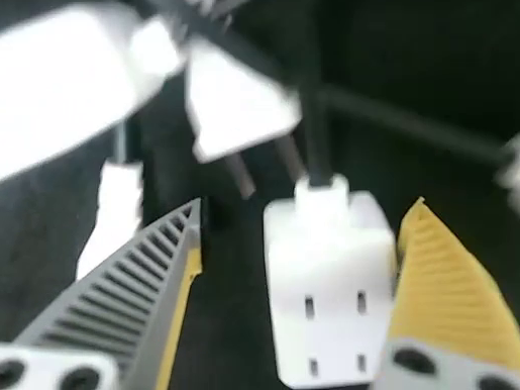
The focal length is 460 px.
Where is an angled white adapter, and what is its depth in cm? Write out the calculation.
Location: (328, 242)
Edge pixels: (268, 285), (394, 276)
Apparent size = √((394 - 268)² + (285 - 276)²) = 126 px
Actual size ≈ 2.8 cm
Depth = focal length · actual size / apparent size = 460 · 2.8 / 126 = 10.2 cm
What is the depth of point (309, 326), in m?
0.109
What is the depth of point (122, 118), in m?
0.102
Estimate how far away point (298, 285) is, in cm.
10.5
